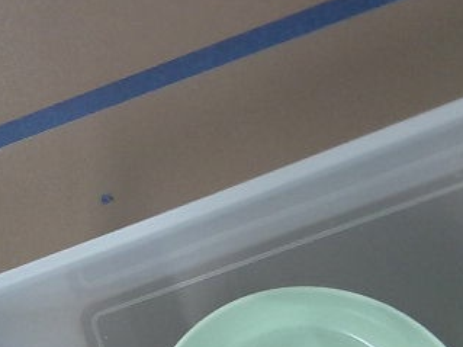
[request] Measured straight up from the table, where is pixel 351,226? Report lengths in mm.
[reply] 0 millimetres
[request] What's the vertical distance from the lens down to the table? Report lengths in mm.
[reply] 286 millimetres
